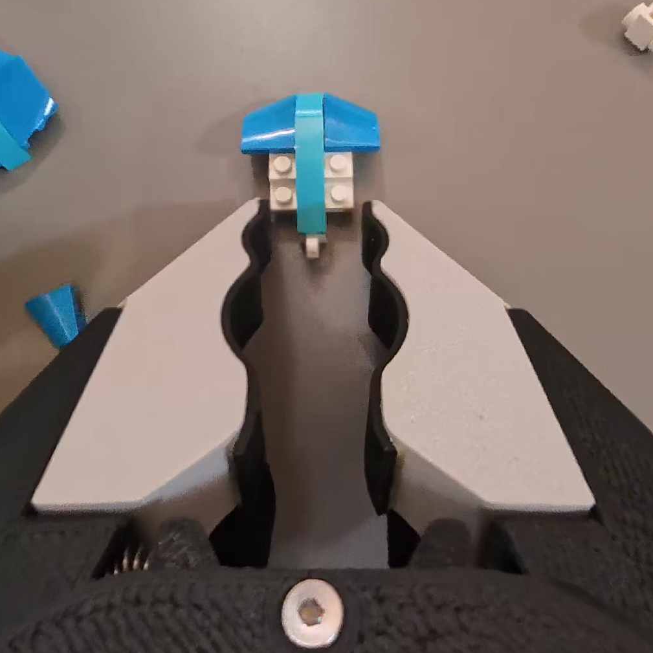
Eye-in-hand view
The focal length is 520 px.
Prompt: What's the distance to point (531,416) from the camera position?
(a) 7.8 centimeters
(b) 5.4 centimeters
Response: a

Prompt: How far away does point (219,164) sit from the point where this was shot?
(a) 30.1 centimeters
(b) 15.7 centimeters
(c) 57.8 centimeters
(d) 110.9 centimeters
Response: b

Prompt: Which one is more in the foreground, point (488,183) or point (408,420)?
(a) point (488,183)
(b) point (408,420)
Response: b

Prompt: Could you estimate how far point (246,417) is from the camera?
(a) 11.0 centimeters
(b) 7.7 centimeters
(c) 5.4 centimeters
(d) 3.8 centimeters
Response: b

Prompt: What's the camera's distance to point (589,453)?
(a) 10.5 centimeters
(b) 5.1 centimeters
(c) 7.3 centimeters
Response: c

Prompt: How far is point (2,520) from me, looking through this camera?
(a) 2.9 centimeters
(b) 4.3 centimeters
(c) 6.5 centimeters
(d) 1.9 centimeters
Response: c

Prompt: Q: distance between point (2,520) and point (488,183)?
(a) 7.2 centimeters
(b) 28.0 centimeters
(c) 14.2 centimeters
Response: c

